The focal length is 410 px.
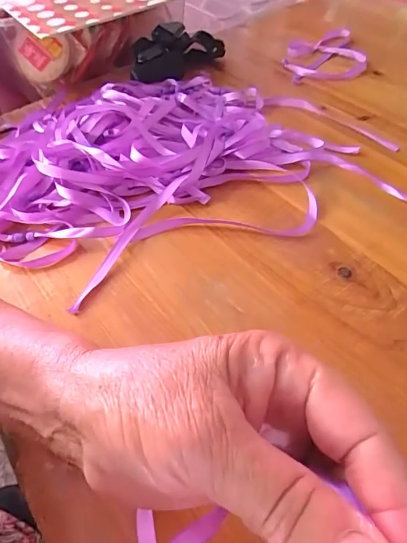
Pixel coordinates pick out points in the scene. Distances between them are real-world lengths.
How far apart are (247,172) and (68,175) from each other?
0.579 feet

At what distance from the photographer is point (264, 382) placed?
0.439 feet

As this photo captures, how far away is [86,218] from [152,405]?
30.0 cm

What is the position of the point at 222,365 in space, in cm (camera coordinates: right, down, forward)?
(0.6, 3.1, 13.2)

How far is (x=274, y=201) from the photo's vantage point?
1.302ft

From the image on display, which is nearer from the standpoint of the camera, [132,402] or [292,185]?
[132,402]

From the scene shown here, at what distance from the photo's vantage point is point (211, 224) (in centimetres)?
37.9

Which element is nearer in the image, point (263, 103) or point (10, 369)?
point (10, 369)

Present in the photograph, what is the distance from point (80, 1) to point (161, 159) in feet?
0.857

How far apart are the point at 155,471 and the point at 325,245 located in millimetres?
274

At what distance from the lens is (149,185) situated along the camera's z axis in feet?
1.341

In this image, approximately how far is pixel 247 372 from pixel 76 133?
1.233 ft

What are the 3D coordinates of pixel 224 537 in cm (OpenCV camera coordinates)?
(1.1, 14.6, 22.3)

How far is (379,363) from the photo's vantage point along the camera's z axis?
281mm

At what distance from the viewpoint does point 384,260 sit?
33.8 cm

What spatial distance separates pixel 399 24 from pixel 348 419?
91.0 centimetres

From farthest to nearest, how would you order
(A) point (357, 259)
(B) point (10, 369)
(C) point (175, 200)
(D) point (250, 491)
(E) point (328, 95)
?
(E) point (328, 95) > (C) point (175, 200) > (A) point (357, 259) > (B) point (10, 369) > (D) point (250, 491)

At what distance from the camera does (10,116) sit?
522 millimetres

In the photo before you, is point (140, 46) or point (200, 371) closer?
point (200, 371)

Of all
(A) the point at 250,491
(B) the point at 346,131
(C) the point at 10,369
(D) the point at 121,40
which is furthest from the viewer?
(D) the point at 121,40

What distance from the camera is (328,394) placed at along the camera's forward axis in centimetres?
12.8

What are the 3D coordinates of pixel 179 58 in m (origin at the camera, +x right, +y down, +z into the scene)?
(-0.034, -0.300, 0.570)

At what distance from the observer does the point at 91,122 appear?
1.420 ft
